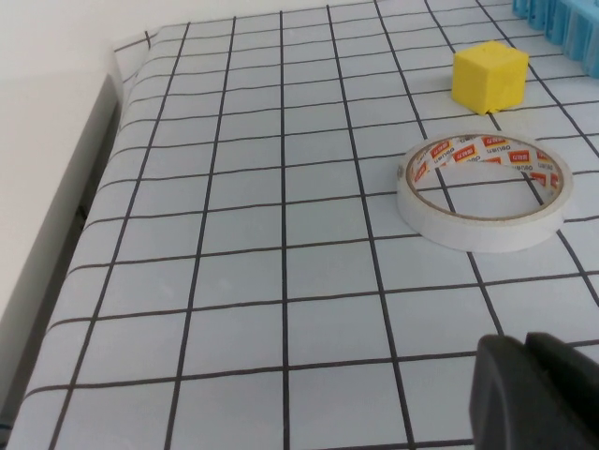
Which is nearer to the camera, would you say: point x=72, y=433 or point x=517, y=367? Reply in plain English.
It looks like point x=517, y=367 is nearer.
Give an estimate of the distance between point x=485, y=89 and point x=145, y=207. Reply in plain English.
The distance is about 24.7 cm.
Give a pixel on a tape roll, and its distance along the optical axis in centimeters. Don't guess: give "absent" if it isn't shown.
x=482, y=192, 34.5 cm
